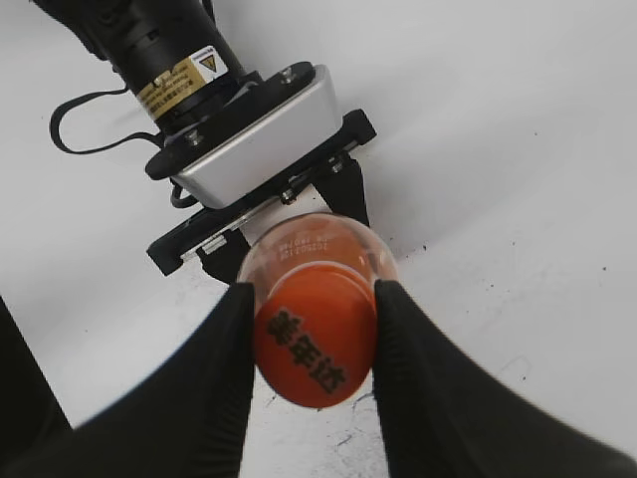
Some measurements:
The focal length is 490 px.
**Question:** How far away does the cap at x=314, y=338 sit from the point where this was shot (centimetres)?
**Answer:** 11.0 cm

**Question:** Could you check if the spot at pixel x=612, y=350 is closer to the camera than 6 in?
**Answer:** No

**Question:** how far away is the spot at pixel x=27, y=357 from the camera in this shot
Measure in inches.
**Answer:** 14.8 in

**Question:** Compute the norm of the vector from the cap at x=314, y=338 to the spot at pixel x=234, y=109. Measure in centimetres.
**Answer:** 12.0 cm

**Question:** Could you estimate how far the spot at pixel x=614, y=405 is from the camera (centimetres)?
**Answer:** 35.2 cm

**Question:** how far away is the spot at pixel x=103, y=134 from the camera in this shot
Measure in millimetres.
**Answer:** 354 mm

